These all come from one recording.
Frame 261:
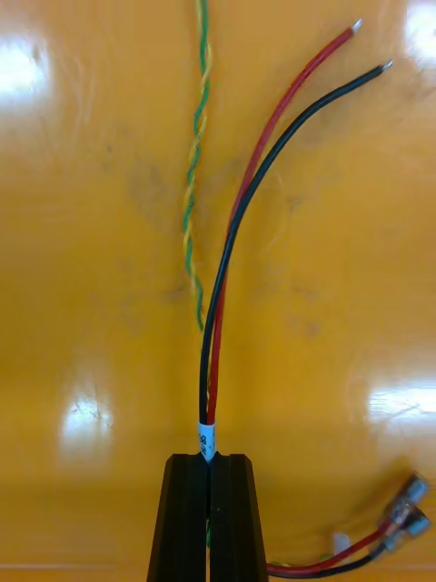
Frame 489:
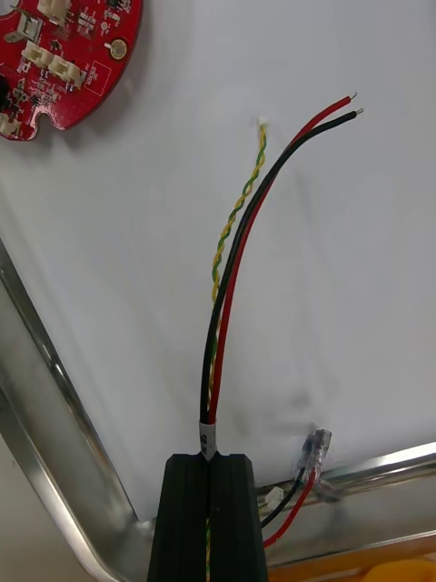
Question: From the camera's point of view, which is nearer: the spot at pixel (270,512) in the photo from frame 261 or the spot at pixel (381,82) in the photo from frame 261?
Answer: the spot at pixel (381,82) in the photo from frame 261

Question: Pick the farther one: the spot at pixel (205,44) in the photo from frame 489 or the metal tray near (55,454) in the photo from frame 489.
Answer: the metal tray near (55,454) in the photo from frame 489

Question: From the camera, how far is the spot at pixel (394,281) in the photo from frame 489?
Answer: about 149 millimetres

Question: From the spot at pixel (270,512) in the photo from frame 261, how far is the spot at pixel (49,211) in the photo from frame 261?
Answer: about 121 millimetres

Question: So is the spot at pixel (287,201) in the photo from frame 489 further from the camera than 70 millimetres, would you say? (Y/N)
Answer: Y

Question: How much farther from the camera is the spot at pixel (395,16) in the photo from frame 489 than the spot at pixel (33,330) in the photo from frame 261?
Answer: 20 millimetres

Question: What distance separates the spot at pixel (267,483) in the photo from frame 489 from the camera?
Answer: about 179 millimetres

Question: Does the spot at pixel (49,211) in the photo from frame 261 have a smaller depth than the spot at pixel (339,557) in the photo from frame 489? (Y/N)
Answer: Y

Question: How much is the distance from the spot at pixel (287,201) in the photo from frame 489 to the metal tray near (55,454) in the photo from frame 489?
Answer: about 147 millimetres

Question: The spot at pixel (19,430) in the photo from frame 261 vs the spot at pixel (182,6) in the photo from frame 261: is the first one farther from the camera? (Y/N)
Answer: Y

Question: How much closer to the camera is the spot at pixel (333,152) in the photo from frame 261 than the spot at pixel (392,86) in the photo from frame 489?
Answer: 43 millimetres

